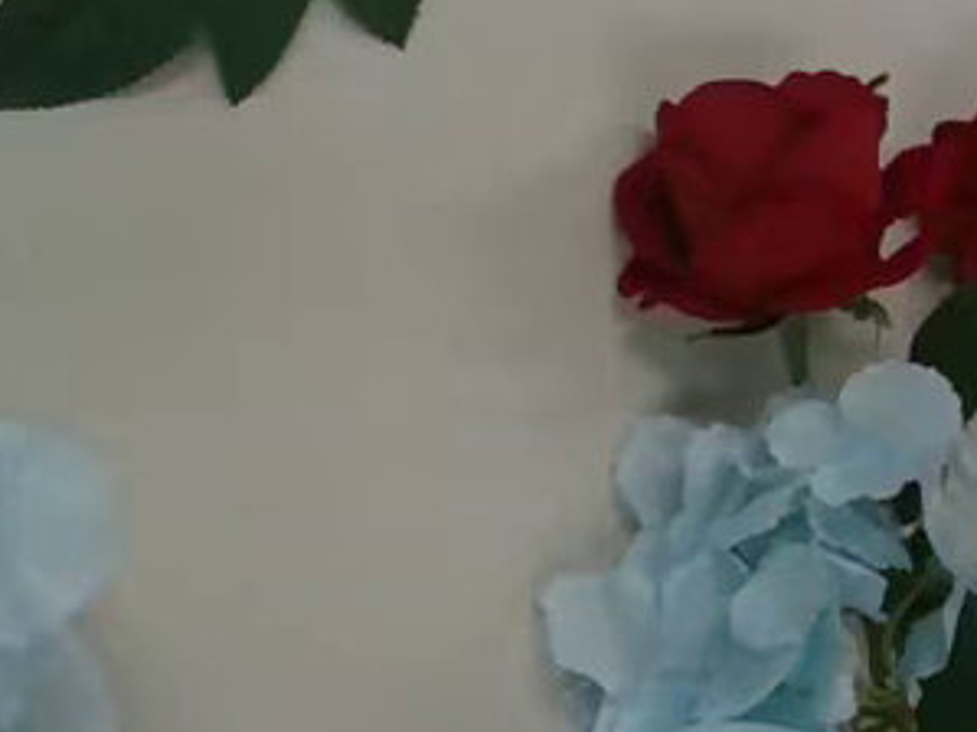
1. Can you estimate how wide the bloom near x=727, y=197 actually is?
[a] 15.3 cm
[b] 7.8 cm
[b] 7.8 cm
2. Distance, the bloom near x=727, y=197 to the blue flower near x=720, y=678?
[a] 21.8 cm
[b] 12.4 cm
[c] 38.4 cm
[b] 12.4 cm
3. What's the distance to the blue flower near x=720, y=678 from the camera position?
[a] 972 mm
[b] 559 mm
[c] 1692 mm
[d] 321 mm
[d] 321 mm
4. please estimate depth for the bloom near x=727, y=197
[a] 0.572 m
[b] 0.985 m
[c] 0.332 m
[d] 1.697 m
[c] 0.332 m
